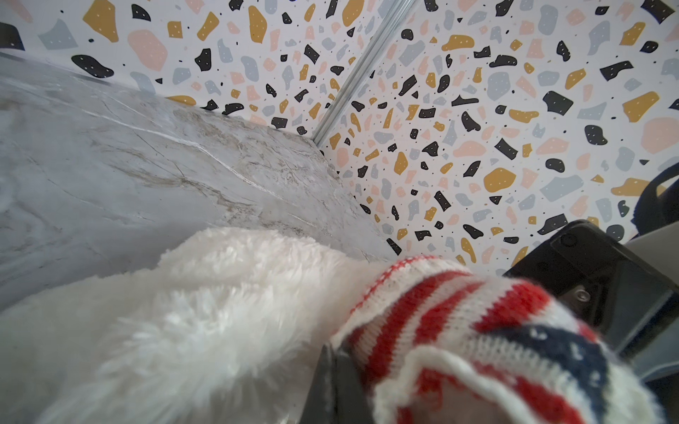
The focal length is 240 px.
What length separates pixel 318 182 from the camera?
2.113 feet

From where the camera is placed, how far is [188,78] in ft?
1.618

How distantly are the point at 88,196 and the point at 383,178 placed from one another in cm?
65.5

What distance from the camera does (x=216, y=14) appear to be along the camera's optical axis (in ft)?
1.462

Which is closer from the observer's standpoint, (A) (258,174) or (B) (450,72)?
(A) (258,174)

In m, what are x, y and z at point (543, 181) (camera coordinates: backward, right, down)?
(-0.562, 0.492, -0.092)

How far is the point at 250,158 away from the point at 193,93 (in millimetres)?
184

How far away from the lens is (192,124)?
46.2cm

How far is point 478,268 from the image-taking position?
64.0 cm

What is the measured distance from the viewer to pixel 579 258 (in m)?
0.143

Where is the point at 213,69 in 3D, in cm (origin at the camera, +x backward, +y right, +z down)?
(-50.9, -25.9, -30.7)

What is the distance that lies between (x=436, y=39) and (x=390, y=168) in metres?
0.337

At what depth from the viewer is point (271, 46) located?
0.543 metres

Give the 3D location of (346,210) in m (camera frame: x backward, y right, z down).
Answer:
(-0.642, 0.031, -0.030)

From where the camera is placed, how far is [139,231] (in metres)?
0.281

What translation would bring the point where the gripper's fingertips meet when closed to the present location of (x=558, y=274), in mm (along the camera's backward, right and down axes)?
(-61, 147, -20)

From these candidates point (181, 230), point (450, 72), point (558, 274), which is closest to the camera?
point (558, 274)

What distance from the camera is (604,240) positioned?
13.7 centimetres

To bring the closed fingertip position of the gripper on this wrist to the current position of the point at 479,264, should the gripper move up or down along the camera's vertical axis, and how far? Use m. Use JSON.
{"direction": "down", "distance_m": 0.053}

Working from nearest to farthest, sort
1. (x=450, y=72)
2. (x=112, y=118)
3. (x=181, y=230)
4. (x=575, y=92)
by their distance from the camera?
(x=181, y=230) → (x=112, y=118) → (x=575, y=92) → (x=450, y=72)

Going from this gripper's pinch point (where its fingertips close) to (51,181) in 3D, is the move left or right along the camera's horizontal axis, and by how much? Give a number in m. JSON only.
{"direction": "left", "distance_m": 0.304}

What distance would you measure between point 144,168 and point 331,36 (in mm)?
534

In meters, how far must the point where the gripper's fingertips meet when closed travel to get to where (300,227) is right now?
0.388

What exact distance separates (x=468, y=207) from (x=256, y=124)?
0.605 metres

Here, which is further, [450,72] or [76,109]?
[450,72]

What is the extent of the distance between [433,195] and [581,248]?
566 millimetres

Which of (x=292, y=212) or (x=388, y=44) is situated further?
(x=388, y=44)
